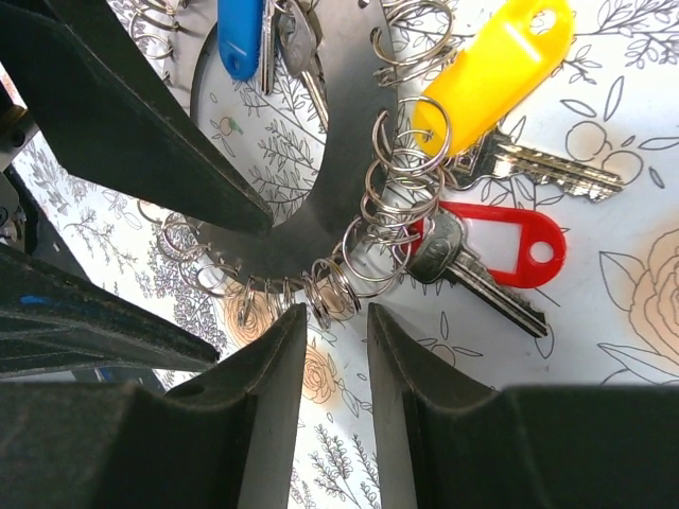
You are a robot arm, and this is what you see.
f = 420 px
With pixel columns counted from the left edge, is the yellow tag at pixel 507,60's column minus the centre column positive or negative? positive
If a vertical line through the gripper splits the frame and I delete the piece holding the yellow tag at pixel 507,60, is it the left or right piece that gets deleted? right
